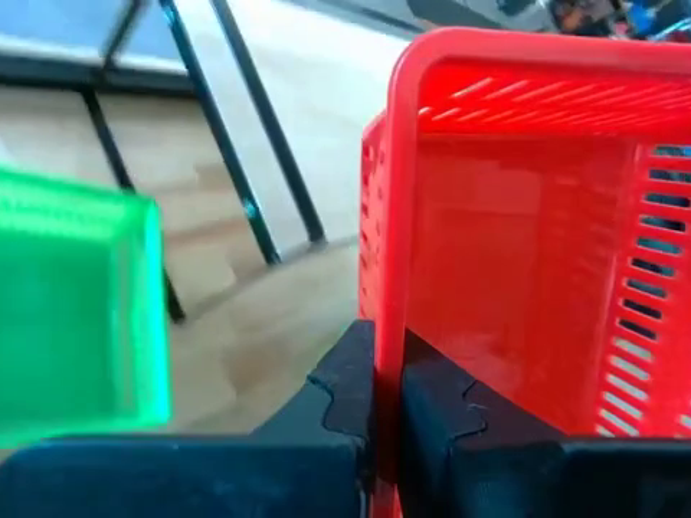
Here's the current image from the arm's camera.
Prompt: So how far is point (123, 258) from point (88, 124)? (in inches) Leave out the unit.
Response: 4.7

Prompt: Would you say point (33, 268) or point (183, 367) is farther from the camera?
Response: point (183, 367)

Prompt: Tell me how far into the scene point (123, 258) sits, measured from the camera. (in inches) Leave out the unit.
Response: 13.3

Prompt: depth of point (493, 71)
(in inches) Leave out the unit.
Response: 3.3

Prompt: Guess how far point (88, 124) is from the lens. (in inches) Leave out the unit.
Response: 14.6

Prompt: If I drew a straight line from point (200, 33) to point (183, 367), how long would it be? (in inches) Leave out the unit.
Response: 9.2

Prompt: How far away from the viewer does point (569, 346) sit? (in inches) Leave out the unit.
Response: 7.4

